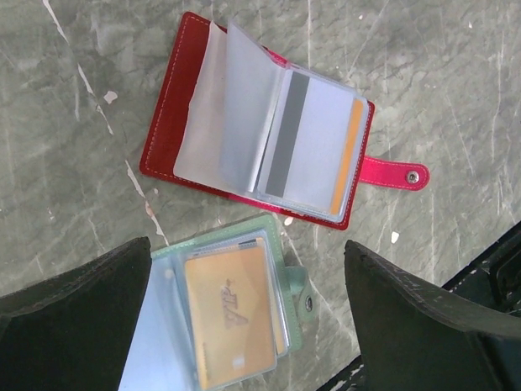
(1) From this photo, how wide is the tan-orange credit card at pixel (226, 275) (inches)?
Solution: ~2.1 in
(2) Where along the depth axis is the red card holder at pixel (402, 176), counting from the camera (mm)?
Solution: ~283 mm
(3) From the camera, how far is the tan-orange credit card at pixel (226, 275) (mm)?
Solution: ~237 mm
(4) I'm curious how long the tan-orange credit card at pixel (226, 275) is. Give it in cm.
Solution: ~8.6 cm
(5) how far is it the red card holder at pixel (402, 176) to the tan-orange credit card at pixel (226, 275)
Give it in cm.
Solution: ~15.6 cm
